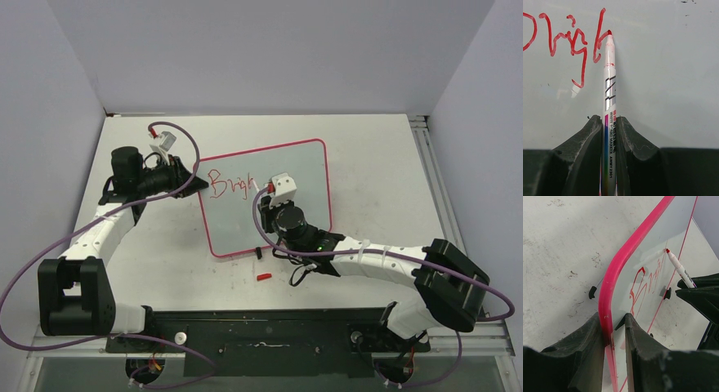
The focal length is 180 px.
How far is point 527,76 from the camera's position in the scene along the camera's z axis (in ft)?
0.57

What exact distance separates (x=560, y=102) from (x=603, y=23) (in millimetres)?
90

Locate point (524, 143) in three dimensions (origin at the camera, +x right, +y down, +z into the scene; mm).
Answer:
(-121, 56, 214)

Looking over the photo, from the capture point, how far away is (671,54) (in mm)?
145

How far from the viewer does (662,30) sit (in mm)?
139

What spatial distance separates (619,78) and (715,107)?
0.285 feet

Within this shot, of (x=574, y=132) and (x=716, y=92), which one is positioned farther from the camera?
(x=574, y=132)

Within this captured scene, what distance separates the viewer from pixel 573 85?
0.558 ft

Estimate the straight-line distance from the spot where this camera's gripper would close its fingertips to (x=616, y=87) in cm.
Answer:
3.2

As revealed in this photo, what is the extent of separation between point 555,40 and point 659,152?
0.15 metres

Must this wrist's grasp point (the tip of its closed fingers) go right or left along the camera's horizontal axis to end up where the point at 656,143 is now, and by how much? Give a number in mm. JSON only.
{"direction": "right", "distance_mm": 46}

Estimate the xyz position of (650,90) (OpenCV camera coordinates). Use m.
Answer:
(0.026, -0.006, 0.160)

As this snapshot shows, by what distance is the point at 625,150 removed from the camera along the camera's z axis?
7.6 centimetres

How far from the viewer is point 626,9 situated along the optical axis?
0.449 ft

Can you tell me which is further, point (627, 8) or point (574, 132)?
point (574, 132)

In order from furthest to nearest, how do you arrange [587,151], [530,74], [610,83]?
[530,74] → [610,83] → [587,151]

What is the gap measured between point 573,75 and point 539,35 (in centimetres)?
4.6

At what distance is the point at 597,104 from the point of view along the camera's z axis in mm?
175

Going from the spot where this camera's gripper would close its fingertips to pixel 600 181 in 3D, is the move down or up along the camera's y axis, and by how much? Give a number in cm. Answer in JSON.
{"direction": "down", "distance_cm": 3.4}

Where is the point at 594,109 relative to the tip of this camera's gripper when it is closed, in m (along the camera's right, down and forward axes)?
(-0.016, -0.007, 0.029)

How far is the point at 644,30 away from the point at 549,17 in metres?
0.08

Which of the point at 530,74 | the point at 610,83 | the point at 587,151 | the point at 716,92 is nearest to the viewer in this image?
the point at 587,151

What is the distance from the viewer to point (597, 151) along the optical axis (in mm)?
95

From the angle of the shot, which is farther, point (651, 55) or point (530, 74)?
point (530, 74)

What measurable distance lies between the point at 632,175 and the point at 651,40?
0.12 meters

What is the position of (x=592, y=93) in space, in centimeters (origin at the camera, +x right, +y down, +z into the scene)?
(-2.8, -0.4, 17.1)

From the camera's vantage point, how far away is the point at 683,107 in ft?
0.53
